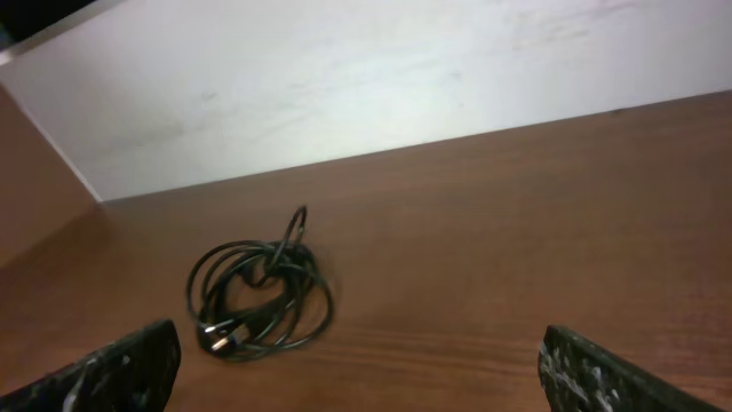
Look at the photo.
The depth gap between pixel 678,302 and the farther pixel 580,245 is 73 millimeters.
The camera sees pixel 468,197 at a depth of 448 millimeters.
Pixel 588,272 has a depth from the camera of 300 millimeters.
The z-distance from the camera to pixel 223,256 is 479 millimeters.
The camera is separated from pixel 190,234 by 620 millimeters.
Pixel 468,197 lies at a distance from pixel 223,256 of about 318 millimeters.
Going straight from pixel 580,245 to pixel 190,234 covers 564 millimeters.
